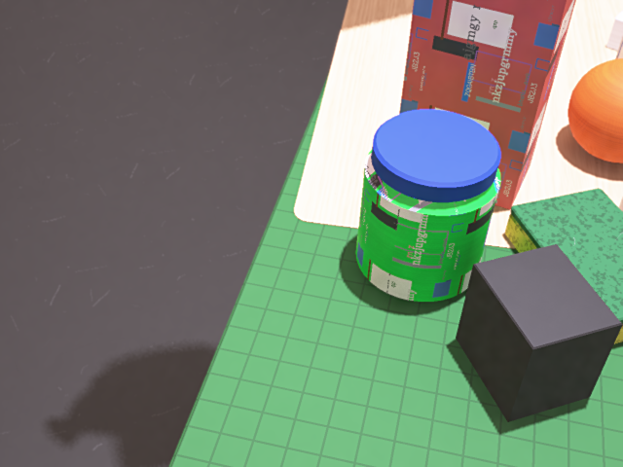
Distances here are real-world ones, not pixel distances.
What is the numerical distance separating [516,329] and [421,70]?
0.206 metres

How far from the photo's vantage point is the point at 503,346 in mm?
446

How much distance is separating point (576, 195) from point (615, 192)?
63 millimetres

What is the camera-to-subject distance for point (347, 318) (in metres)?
0.513

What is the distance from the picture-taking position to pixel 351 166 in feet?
2.050

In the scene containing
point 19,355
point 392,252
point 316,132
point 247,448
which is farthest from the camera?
point 19,355

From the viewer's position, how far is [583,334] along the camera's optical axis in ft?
1.392

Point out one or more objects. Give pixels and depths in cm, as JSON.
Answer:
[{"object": "jar", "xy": [426, 203], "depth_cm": 46.7}]

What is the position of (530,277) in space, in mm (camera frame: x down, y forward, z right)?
(25, 453, 121)

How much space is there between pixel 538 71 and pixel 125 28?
1.929 meters

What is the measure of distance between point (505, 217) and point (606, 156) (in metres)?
0.100

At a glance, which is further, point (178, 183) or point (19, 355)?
point (178, 183)

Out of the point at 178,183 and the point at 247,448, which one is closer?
the point at 247,448

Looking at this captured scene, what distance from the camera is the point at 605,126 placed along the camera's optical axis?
598mm

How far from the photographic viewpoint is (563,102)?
27.56 inches

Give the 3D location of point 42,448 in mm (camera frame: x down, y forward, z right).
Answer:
(341, 1295, -427)

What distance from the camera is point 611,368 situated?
492 millimetres

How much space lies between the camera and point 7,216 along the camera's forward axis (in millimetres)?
1688
